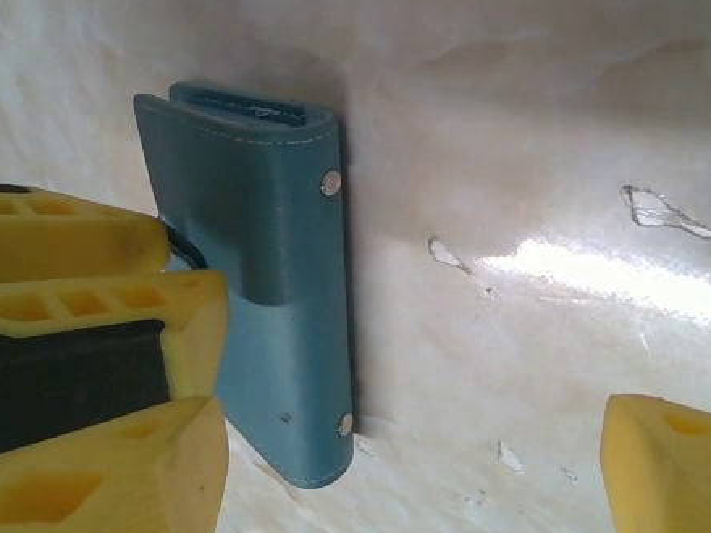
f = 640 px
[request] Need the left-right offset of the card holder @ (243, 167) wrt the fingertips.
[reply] Left: 0.039 m
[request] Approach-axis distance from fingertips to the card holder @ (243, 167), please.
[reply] About 0.065 m
